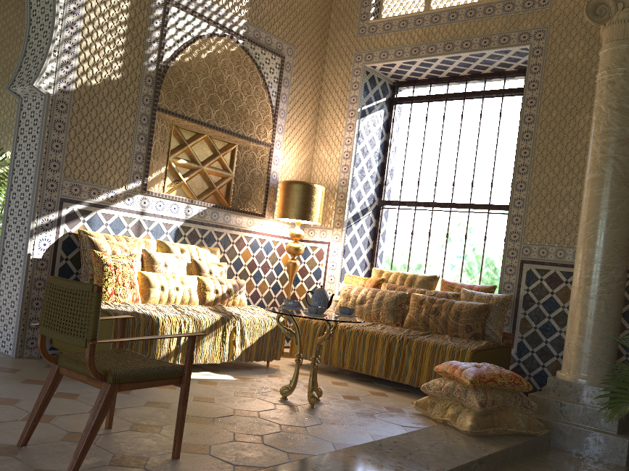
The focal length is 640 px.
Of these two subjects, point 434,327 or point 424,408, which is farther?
point 434,327

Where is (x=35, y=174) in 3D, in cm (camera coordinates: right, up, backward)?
(-326, 71, -744)

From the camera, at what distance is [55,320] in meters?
4.31

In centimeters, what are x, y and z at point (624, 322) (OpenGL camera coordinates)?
(386, -108, -807)

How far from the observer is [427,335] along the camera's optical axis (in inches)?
340

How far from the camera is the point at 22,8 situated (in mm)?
12305

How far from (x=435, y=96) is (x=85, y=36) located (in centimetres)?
589

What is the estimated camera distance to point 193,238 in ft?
30.8

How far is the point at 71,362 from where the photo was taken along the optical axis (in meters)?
4.43

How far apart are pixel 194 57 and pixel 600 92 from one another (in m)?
5.34

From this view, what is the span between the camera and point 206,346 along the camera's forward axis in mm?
7887

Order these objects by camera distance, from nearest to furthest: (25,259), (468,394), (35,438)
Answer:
(35,438) < (468,394) < (25,259)

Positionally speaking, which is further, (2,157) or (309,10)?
(2,157)

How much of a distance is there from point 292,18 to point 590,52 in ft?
15.3

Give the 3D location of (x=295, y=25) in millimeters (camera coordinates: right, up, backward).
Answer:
(-317, 3489, -10839)

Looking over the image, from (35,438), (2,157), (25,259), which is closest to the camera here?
(35,438)

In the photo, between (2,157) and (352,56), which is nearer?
(352,56)

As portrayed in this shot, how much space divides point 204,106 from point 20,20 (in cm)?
542

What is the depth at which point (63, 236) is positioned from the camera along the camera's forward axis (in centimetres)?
776

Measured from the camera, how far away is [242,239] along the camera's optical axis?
10194mm

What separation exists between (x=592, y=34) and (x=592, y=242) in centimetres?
304

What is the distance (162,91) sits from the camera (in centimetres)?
879

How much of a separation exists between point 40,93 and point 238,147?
3.48 metres
